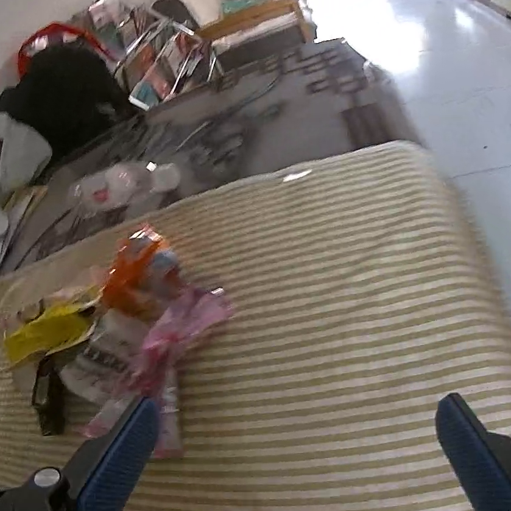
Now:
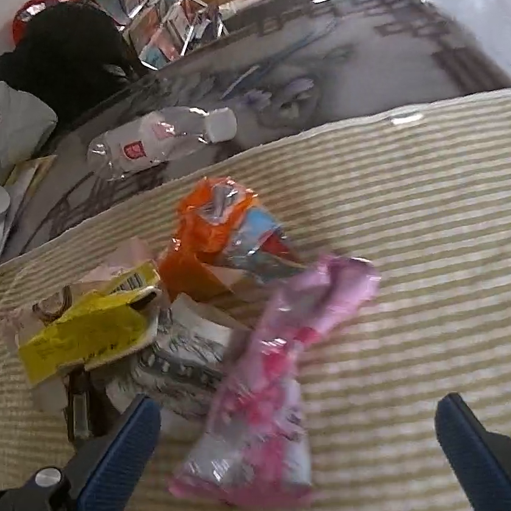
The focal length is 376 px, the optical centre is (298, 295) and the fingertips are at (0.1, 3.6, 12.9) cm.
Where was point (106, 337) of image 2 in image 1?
[63, 334]
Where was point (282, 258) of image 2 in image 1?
[174, 286]
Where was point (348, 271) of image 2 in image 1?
[205, 298]
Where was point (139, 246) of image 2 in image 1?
[97, 272]
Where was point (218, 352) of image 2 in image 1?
[129, 349]
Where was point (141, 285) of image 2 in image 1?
[88, 300]
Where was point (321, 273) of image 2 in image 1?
[188, 298]
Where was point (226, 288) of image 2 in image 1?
[141, 306]
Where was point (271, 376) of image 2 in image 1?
[151, 366]
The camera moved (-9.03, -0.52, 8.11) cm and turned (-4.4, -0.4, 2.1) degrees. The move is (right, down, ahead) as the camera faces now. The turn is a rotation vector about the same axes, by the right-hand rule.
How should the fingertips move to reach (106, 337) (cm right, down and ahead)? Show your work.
Match in image 1: (63, 334)
Lens distortion: too large to triangulate
Depth by eye ≈ 20.8 cm
Right of the camera ≈ -11.7 cm
Down from the camera ≈ 2.6 cm
Offset = (right, down, depth) − fingertips = (-11.7, 2.6, 20.8) − (0.1, 3.6, 12.9) = (-11.8, -1.0, 7.9) cm
Between the fingers? no
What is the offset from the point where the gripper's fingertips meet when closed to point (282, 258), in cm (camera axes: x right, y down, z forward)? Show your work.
Match in image 1: (174, 286)
Lens distortion: small
Corrected for the turn = (174, 286) rotated by (4.4, 0.4, -2.1) degrees = (176, 262)
Disparity in x = 176 − 282 = -106 px
Pixels from centre = 176 − 298 = -122 px
Depth = (focal length × move right − pixels from centre × move ahead) ÷ disparity = (376 × (-9.03) − (-122) × 8.11) ÷ (-106) = (-3395.28 − (-989.42)) ÷ (-106) = -2405.86 ÷ (-106) = 22.7 cm
Right of the camera = (x − centre x) × depth ÷ focal length = (282 − 298) × 22.7 ÷ 376 = -1.0 cm
Down from the camera = (y − centre y) × depth ÷ focal length = (258 − 295) × 22.7 ÷ 376 = -2.2 cm
Offset = (right, down, depth) − fingertips = (-1.0, -2.2, 22.7) − (0.1, 3.6, 12.9) = (-1.1, -5.8, 9.8) cm
Between the fingers? no
